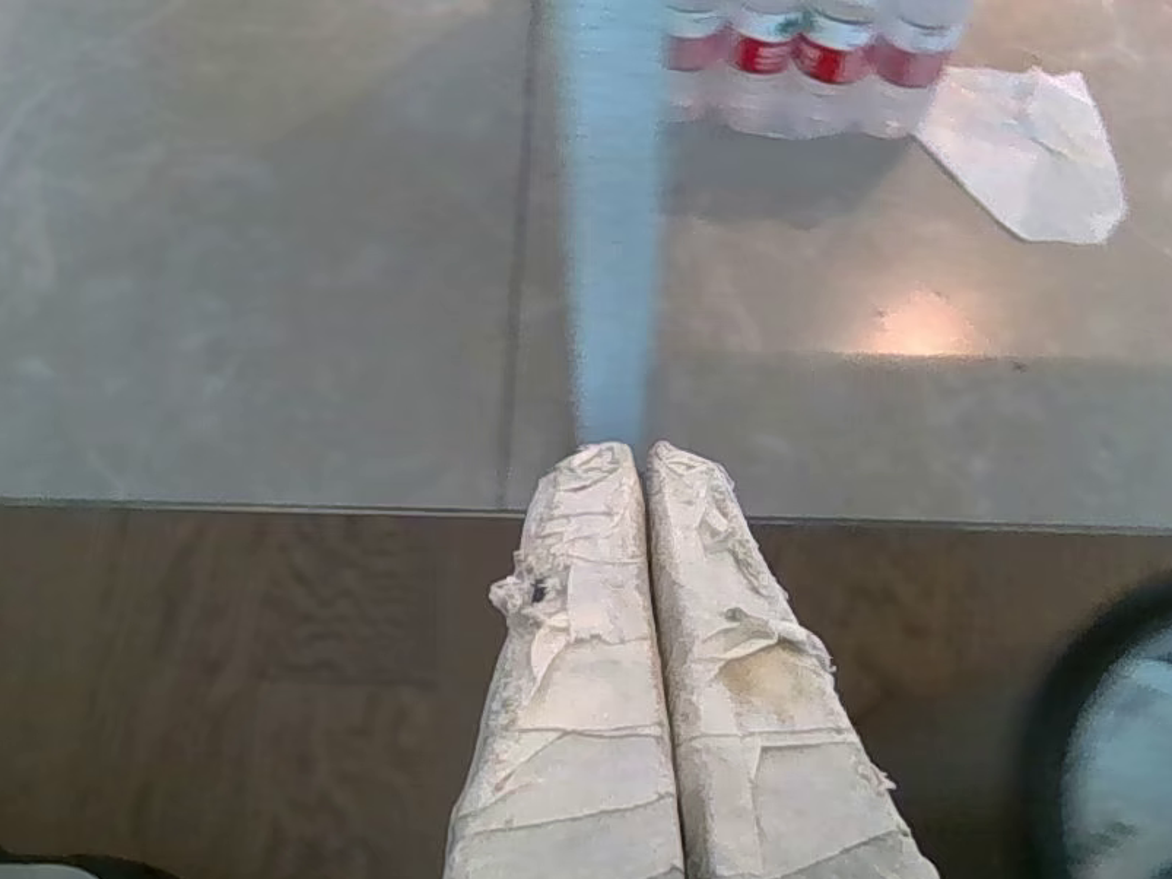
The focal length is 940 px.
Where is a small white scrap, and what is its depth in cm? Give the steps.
Position in the image: (1010, 129)
Edge pixels: (933, 155), (1114, 155)
Apparent span = 1114 − 933 = 181 px
Physical span ≈ 16.2 cm
Distance from the camera = focal length × physical span / apparent span = 940 × 16.2 / 181 = 84.1 cm
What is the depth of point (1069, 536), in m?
0.70
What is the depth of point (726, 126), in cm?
84.8
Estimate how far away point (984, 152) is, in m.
0.83
